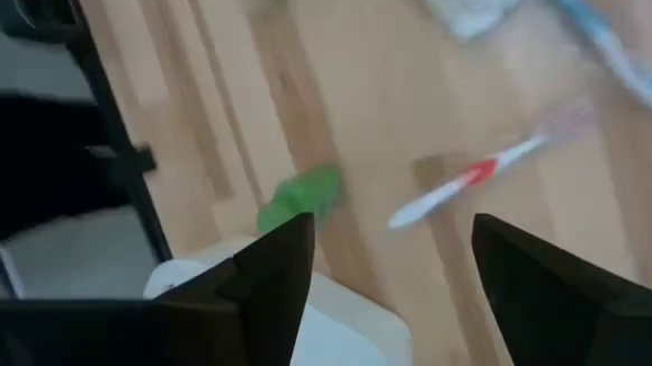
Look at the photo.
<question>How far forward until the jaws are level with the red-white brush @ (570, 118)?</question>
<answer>15.0 cm</answer>
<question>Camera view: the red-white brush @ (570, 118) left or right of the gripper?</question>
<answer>Right</answer>
